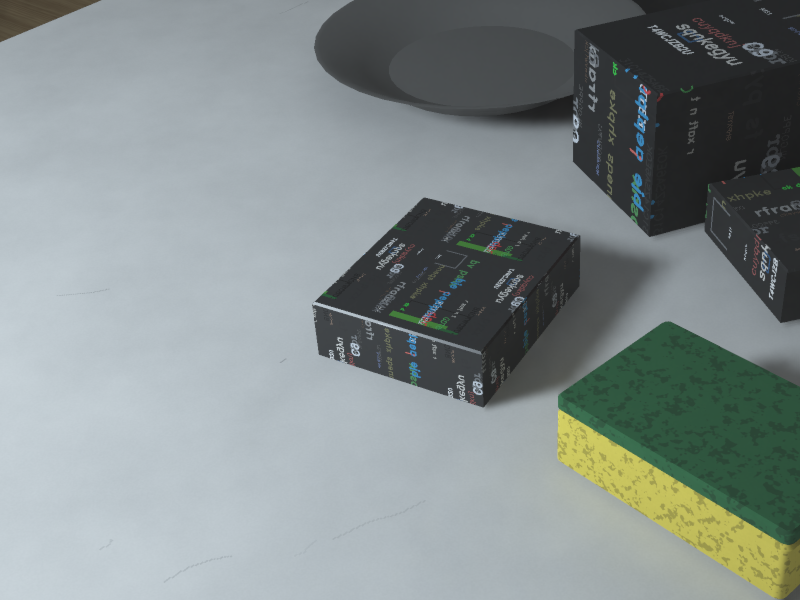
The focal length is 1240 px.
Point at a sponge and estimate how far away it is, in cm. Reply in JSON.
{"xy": [695, 449], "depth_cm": 40.9}
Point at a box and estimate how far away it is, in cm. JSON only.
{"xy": [449, 299], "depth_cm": 49.4}
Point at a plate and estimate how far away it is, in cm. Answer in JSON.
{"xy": [461, 50], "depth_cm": 73.8}
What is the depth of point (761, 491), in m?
0.391
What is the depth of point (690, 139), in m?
0.545
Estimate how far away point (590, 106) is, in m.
0.592
